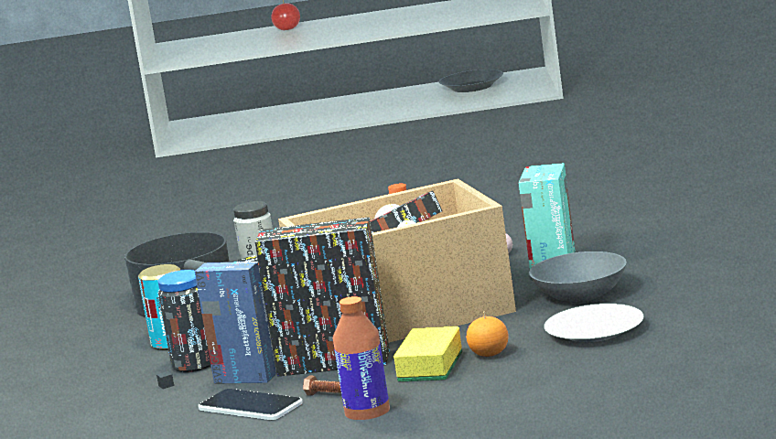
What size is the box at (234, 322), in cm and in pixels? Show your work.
Actual size: about 18.2 cm
Opposite edges: (225, 263), (245, 383)
Apparent size = sqrt((245 - 225)^2 + (383 - 263)^2) = 122 px
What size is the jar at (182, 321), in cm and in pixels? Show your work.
Actual size: about 15.1 cm
Opposite edges: (174, 272), (191, 371)
Apparent size = sqrt((191 - 174)^2 + (371 - 272)^2) = 100 px
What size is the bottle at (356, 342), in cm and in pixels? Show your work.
Actual size: about 17.0 cm
Opposite edges: (349, 297), (368, 418)
Apparent size = sqrt((368 - 349)^2 + (418 - 297)^2) = 122 px
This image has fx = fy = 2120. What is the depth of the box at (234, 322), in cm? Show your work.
Distance = focal length * actual size / apparent size = 2120 * 18.2 / 122 = 316.3 cm
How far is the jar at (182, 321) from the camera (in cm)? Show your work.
Distance = focal length * actual size / apparent size = 2120 * 15.1 / 100 = 320.1 cm
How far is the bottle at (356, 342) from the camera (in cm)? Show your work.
Distance = focal length * actual size / apparent size = 2120 * 17.0 / 122 = 295.4 cm
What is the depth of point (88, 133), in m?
4.878
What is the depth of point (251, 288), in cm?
305.7
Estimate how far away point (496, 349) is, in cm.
305.1
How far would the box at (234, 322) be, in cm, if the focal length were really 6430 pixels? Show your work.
Distance = focal length * actual size / apparent size = 6430 * 18.2 / 122 = 959.2 cm
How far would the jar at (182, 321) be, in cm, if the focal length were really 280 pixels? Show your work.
Distance = focal length * actual size / apparent size = 280 * 15.1 / 100 = 42.3 cm
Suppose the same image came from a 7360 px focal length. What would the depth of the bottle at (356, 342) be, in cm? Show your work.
Distance = focal length * actual size / apparent size = 7360 * 17.0 / 122 = 1025.6 cm
